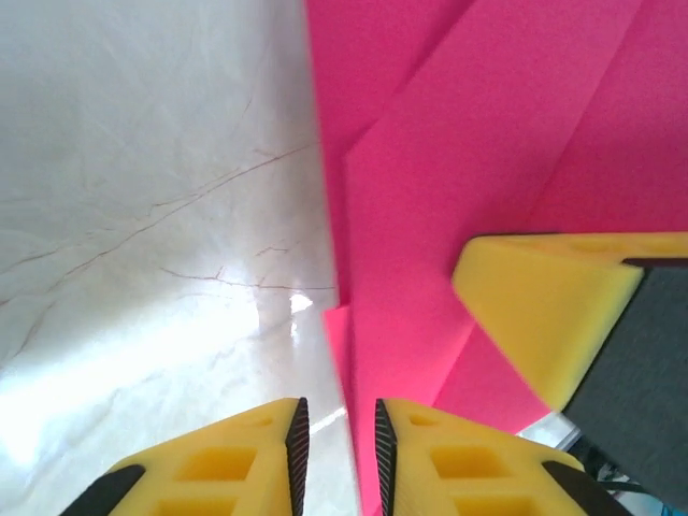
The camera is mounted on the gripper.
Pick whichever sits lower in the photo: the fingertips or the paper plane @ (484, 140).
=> the fingertips
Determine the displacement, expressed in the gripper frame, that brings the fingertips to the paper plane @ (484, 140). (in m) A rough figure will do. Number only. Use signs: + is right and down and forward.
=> (+0.04, -0.05, +0.05)
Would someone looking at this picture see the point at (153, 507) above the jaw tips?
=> no
